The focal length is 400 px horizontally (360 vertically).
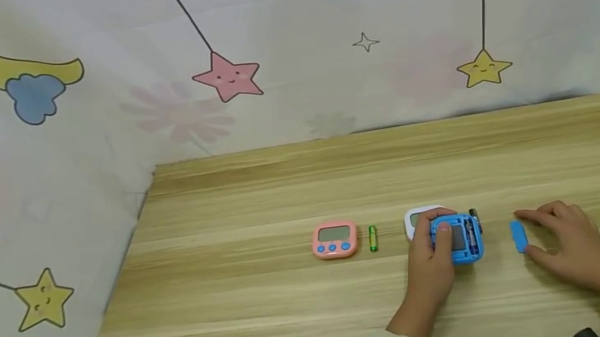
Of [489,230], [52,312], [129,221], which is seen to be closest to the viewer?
[489,230]

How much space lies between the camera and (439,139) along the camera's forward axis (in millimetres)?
668

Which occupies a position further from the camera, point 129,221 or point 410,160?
point 129,221

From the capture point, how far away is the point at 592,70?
592 mm

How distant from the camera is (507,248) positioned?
0.533 m

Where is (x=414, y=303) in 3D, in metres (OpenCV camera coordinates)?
(0.136, 0.177, 0.475)

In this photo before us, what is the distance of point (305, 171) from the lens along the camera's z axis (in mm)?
724

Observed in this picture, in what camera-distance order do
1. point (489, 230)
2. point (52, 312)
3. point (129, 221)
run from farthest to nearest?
1. point (129, 221)
2. point (52, 312)
3. point (489, 230)

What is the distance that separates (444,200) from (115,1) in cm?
54.3

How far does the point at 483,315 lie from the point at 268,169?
44.0cm

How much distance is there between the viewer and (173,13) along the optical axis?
1.813 feet

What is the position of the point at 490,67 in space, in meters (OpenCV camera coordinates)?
(0.314, -0.185, 0.613)

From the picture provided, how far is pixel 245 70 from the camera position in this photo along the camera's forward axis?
62.8 centimetres

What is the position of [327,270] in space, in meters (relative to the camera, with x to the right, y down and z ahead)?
(0.043, 0.167, 0.613)

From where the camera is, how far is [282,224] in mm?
676

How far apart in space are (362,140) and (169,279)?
39.4 centimetres

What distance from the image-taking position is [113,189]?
29.72 inches

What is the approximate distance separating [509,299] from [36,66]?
75.3 centimetres

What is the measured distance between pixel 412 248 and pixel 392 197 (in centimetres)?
13.9

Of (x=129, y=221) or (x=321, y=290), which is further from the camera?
(x=129, y=221)

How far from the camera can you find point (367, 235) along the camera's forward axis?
617mm

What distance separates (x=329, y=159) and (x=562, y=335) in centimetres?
44.7
